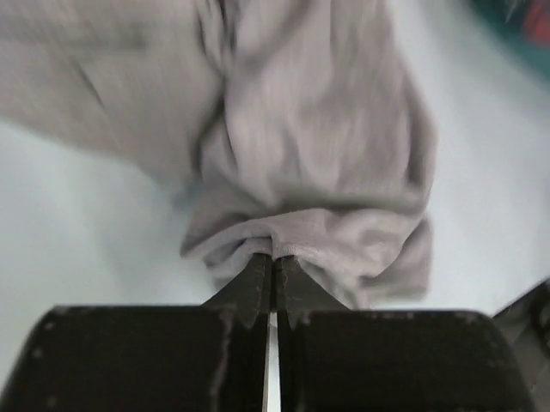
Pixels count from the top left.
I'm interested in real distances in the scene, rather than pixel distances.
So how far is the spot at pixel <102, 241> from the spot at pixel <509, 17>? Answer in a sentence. distance from the spot at pixel <102, 241> to the spot at pixel <509, 17> is roughly 344 millimeters
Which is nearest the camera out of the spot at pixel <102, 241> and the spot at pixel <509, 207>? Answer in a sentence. Measured from the camera, the closer of the spot at pixel <102, 241> and the spot at pixel <509, 207> is the spot at pixel <102, 241>.
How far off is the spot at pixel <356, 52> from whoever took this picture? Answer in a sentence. The range from the camera to the spot at pixel <356, 52> is 205 millimeters.
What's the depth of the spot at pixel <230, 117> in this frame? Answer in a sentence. The distance from the camera to the spot at pixel <230, 117> is 169 millimeters.
